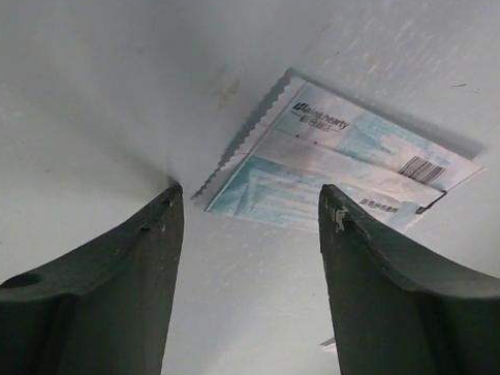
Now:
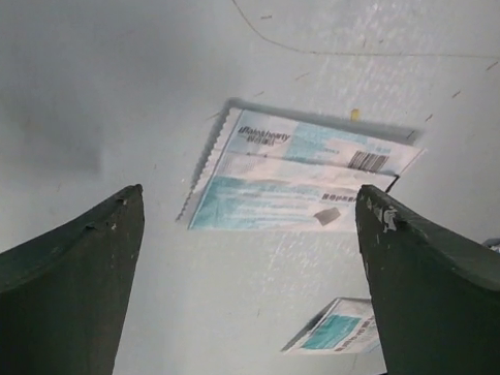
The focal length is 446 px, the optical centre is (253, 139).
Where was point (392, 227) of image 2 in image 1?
on the gripper
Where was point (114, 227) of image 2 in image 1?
on the gripper
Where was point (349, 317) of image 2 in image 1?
hidden
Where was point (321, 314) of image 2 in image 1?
hidden
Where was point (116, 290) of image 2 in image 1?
on the gripper
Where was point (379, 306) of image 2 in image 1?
on the gripper
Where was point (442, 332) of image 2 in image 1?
on the gripper
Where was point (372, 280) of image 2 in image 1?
on the gripper
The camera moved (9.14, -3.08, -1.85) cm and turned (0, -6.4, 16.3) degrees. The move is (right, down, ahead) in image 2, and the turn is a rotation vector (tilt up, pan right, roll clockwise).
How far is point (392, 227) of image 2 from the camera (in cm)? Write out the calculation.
In image 1: it moves with the camera, so can't triangulate
Depth ≈ 11.1 cm
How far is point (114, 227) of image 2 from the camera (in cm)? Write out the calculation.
In image 1: it moves with the camera, so can't triangulate
Depth ≈ 11.6 cm
